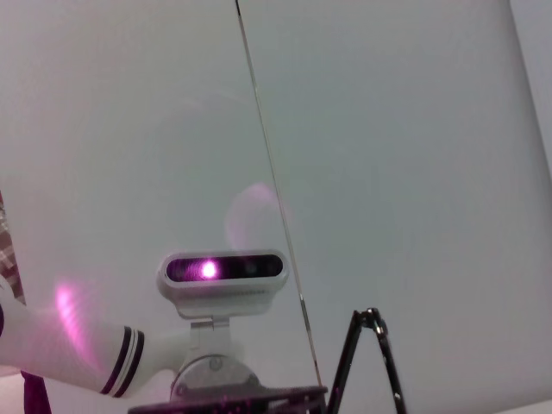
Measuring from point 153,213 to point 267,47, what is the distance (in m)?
0.30

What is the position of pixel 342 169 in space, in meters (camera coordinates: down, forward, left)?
(-0.058, 0.780, -0.091)

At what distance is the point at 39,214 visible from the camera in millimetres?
767

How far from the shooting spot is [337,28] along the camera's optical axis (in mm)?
782

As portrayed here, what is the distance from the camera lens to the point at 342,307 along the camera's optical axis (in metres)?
0.78

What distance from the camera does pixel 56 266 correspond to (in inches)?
30.22

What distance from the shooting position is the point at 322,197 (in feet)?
2.55

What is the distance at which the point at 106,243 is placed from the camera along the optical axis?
77.0 centimetres

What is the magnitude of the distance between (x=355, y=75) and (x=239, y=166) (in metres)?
0.22

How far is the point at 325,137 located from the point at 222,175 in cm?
16.4

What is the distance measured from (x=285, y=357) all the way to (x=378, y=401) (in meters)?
0.15

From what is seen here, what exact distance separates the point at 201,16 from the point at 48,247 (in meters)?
0.41

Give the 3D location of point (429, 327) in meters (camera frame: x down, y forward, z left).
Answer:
(0.177, 0.781, -0.219)

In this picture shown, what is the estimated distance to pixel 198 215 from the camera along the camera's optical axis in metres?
0.77

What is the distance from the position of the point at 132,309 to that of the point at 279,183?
0.28 meters

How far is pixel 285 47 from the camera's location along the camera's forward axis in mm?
780

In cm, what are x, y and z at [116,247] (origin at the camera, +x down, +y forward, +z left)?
(5.8, 77.0, 24.3)

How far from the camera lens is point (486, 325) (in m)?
0.78
